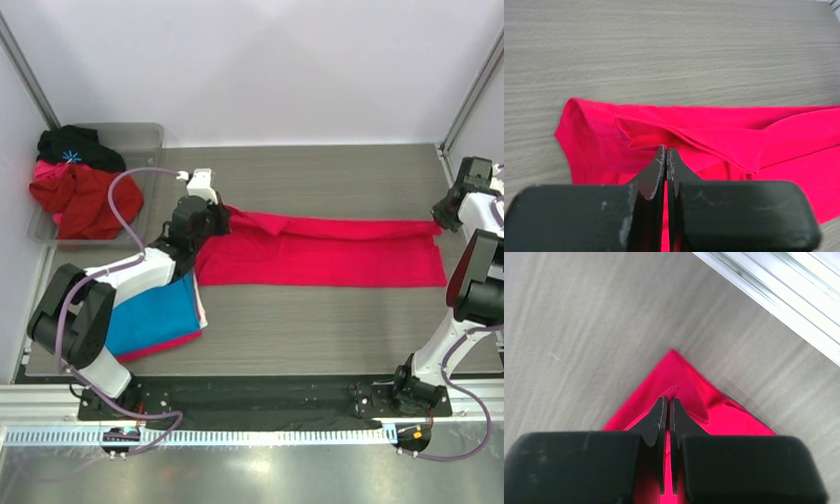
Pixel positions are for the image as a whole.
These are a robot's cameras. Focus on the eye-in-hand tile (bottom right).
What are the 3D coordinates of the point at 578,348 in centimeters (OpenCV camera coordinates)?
(-10.8, -3.4, 23.4)

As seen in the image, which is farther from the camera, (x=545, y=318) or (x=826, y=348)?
(x=545, y=318)

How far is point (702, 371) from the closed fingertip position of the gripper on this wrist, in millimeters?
71

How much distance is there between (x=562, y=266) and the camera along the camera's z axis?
0.211 metres

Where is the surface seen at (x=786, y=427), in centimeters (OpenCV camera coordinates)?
(11.4, 4.9, 20.4)

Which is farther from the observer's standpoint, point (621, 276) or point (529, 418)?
point (529, 418)

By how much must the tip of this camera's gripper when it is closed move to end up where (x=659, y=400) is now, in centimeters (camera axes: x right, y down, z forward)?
(-0.6, -0.3, -1.3)

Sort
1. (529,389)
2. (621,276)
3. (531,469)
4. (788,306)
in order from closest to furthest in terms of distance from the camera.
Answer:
(531,469) < (788,306) < (621,276) < (529,389)

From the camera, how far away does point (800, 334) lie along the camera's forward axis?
17.9 cm

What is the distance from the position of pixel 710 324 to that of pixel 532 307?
0.202 metres

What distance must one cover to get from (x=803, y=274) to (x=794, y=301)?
2.1cm

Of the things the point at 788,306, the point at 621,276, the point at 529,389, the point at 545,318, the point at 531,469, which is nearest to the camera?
the point at 531,469

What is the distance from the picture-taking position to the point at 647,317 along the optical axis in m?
0.205

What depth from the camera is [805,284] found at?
0.169 m

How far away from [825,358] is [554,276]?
0.909ft

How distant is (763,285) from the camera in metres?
0.176

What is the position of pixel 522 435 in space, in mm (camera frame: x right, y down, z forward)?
(-219, 84, 297)

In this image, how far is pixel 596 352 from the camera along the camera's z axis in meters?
0.230

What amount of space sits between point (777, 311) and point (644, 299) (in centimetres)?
12.3

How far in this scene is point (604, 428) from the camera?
25.6 cm

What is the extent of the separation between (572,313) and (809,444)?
0.283 metres

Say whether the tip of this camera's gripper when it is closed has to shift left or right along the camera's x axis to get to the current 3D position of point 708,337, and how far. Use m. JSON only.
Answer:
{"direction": "right", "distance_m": 0.036}

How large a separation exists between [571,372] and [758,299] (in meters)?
0.218

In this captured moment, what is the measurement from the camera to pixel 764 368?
0.193 m

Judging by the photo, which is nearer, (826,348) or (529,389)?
(826,348)

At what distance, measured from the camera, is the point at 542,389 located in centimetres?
26.5

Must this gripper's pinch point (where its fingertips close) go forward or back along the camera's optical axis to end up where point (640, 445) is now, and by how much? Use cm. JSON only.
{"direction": "back", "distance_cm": 10.9}
